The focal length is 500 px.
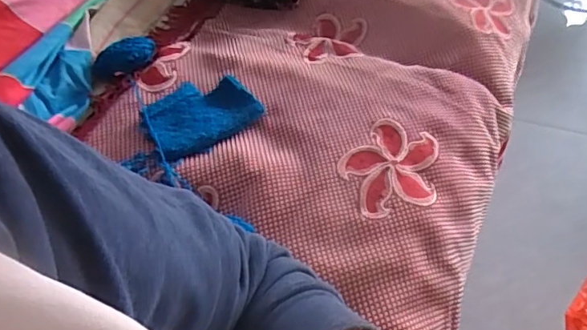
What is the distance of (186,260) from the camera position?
0.223 metres

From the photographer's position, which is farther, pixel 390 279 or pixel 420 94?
pixel 420 94

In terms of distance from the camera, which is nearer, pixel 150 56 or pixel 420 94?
pixel 420 94

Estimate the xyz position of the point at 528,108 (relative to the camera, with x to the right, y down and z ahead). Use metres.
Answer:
(0.605, -0.146, 1.263)

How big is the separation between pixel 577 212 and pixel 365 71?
2.221 ft

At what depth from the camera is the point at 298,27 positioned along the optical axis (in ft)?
2.883

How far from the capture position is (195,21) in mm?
885

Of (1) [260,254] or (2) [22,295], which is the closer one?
(2) [22,295]

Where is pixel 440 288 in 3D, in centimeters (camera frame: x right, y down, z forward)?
(17.6, 14.8, 58.5)

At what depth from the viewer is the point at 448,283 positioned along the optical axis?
591 mm

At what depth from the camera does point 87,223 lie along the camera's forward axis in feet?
0.587

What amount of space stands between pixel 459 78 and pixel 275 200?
350mm

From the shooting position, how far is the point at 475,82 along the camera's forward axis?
0.761 meters

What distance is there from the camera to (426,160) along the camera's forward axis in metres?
0.651

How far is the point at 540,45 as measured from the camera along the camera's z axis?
1415 millimetres

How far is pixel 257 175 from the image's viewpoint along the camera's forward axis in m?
0.635

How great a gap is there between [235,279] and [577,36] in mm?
1578

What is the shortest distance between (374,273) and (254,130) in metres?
0.252

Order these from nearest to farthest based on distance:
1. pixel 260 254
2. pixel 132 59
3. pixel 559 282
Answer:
pixel 260 254 → pixel 132 59 → pixel 559 282

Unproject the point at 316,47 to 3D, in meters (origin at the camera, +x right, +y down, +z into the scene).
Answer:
(0.038, -0.187, 0.814)

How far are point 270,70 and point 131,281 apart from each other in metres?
0.589

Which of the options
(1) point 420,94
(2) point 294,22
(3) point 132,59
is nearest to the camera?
(1) point 420,94

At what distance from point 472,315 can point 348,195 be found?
0.560 meters
